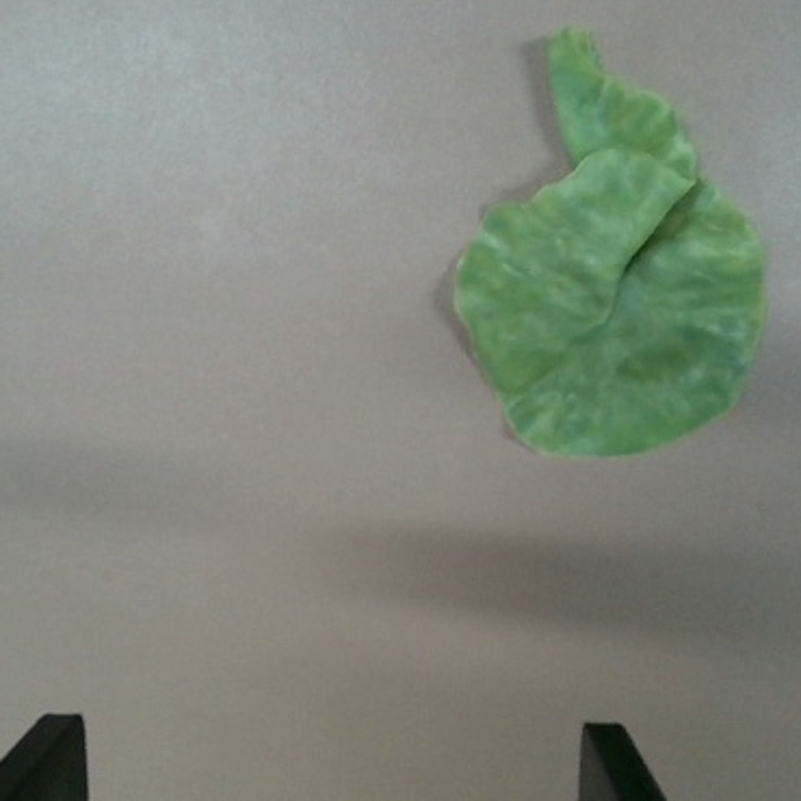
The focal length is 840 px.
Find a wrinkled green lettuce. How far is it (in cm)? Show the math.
Position in the image: (609, 301)
Edges: (547, 453), (681, 129)
Size in the image = √((681 − 547)² + (453 − 129)²) = 351 px
Physical size ≈ 12.3 cm
Depth = focal length × physical size / size in the image = 840 × 12.3 / 351 = 29.4 cm
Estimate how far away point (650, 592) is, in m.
0.337
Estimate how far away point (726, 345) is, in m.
0.307
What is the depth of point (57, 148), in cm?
30.3
